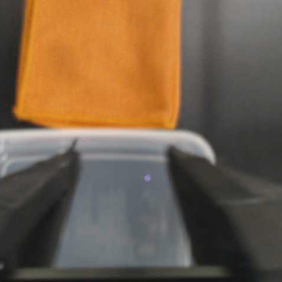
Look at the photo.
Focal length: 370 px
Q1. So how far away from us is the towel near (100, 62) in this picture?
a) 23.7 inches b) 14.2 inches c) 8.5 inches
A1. b)

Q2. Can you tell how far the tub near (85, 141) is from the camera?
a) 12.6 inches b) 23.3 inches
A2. a)

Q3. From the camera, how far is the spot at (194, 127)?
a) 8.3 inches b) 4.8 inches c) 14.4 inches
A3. c)

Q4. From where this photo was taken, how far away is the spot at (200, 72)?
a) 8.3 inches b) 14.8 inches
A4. b)

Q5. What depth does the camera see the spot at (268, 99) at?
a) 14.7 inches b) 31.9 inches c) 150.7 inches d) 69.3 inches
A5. a)

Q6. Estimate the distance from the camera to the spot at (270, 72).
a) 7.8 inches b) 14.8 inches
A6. b)

